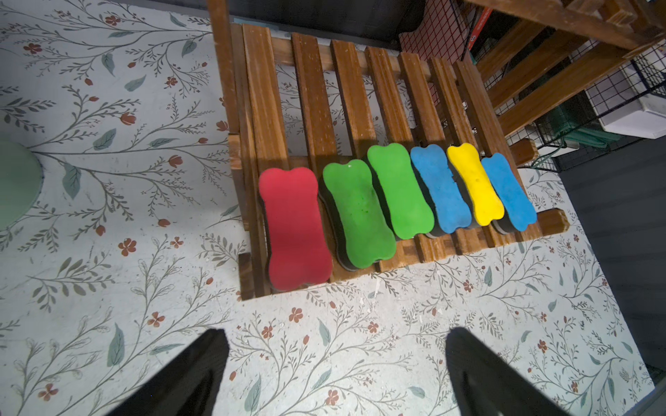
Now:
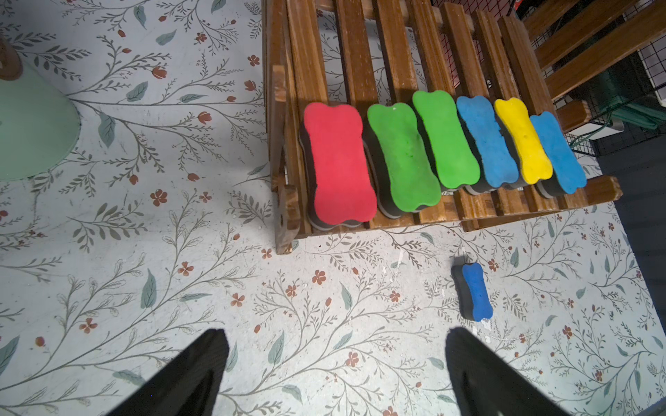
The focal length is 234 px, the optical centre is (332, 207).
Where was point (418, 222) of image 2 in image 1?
[379, 270]
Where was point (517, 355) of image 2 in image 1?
hidden
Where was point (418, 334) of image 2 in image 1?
[397, 364]
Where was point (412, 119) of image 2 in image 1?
[367, 174]
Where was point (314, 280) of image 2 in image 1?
[291, 318]
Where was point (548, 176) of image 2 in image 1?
[500, 216]
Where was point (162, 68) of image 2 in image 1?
[131, 114]
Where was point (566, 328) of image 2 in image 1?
[541, 342]
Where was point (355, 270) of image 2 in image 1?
[332, 304]
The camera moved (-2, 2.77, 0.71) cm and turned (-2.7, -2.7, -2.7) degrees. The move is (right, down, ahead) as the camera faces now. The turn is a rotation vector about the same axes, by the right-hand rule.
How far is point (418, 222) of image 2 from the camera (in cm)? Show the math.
In image 1: (379, 270)
Lens distortion: small
Corrected for the turn = (379, 270) rotated by (2.7, 2.7, 2.7) degrees = (387, 261)
Disparity in y = 261 - 222 = 39 px
Pixels from centre = 261 - 207 = 54 px
Depth = (focal length * move down - pixels from centre * move ahead) / disparity = (234 * 2.77 - 54 * 0.71) / 39 = (648.18 - 38.34) / 39 = 609.84 / 39 = 15.6 cm
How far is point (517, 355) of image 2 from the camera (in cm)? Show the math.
In image 1: hidden, so can't triangulate
Estimated depth ~ 33.5 cm
